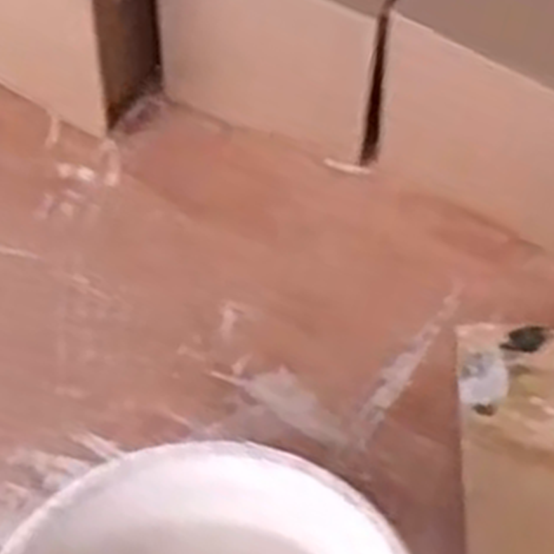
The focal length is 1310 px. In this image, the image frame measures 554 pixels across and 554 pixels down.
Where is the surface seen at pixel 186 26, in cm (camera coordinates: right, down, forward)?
(-4.3, -12.0, 65.0)

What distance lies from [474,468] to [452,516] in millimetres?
25

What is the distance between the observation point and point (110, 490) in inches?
20.64

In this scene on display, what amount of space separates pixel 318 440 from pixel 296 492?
69mm

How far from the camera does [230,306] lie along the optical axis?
0.640 metres

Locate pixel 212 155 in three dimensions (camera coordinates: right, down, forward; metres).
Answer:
(-0.032, -0.061, 0.681)

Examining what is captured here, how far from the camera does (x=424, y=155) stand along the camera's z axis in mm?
650

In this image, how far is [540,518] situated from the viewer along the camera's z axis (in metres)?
0.565

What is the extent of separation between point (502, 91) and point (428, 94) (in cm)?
4.1

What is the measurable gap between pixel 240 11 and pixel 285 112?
6.3cm

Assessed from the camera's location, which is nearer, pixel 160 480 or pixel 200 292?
pixel 160 480

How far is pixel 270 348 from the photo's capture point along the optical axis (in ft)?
2.053

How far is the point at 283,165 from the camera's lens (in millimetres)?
682

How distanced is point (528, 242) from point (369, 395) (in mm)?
114

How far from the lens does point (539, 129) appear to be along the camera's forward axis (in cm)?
59.5

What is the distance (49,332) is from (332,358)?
13.4cm

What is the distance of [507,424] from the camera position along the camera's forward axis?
58.2 cm

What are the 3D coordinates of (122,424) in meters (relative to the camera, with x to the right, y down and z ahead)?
(-0.069, 0.066, 0.590)

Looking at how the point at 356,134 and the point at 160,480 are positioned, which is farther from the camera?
the point at 356,134

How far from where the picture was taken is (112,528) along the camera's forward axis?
0.521 metres
